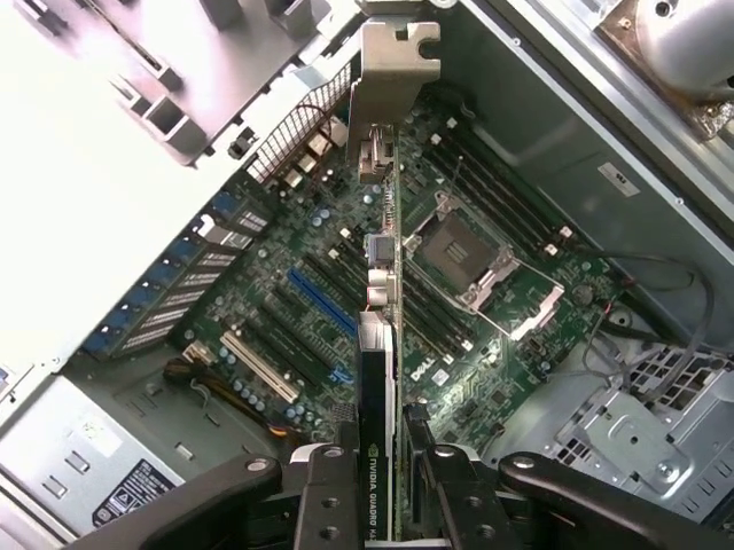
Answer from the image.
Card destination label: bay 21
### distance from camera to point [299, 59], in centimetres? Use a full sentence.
Along the camera's viewing axis, point [299, 59] is 42.7 centimeters out.

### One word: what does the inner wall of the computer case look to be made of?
Metal

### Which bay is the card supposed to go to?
The card goes to bay 21.

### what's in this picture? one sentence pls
A gripper holds a circuit card over the motherboard inside an open PC case.

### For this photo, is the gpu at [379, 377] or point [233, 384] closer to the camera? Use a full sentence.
Weighing the gpu at [379, 377] against point [233, 384] for camera distance, the nearer is the gpu at [379, 377].

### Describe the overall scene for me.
A black two-fingered gripper is holding a graphics card edge-on above an open desktop computer case. Below it is a green motherboard with expansion slots, memory slots and a processor socket. The grey metal case also has some cables and a labelled silver box at the lower left.

